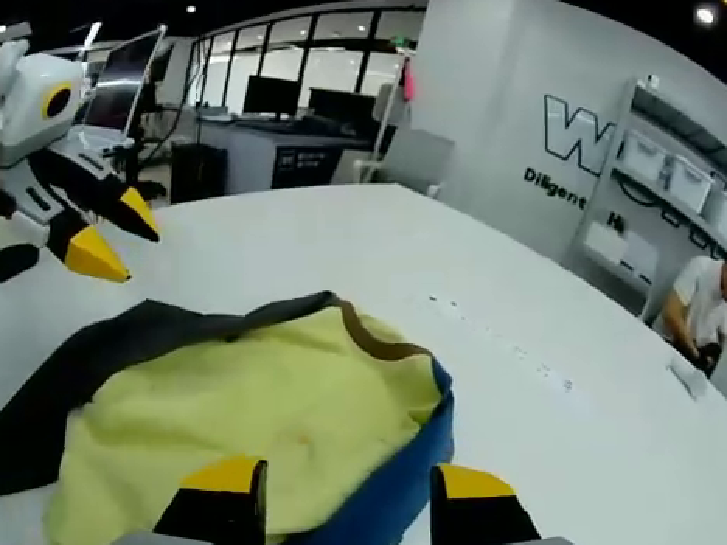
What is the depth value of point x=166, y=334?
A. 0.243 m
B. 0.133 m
A.
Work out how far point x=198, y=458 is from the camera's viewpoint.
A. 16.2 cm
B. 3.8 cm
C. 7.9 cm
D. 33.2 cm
A.
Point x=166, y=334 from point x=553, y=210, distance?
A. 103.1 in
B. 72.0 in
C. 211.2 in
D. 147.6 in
A.
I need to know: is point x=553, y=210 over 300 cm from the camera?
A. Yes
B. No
B.
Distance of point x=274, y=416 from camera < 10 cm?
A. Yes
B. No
B.
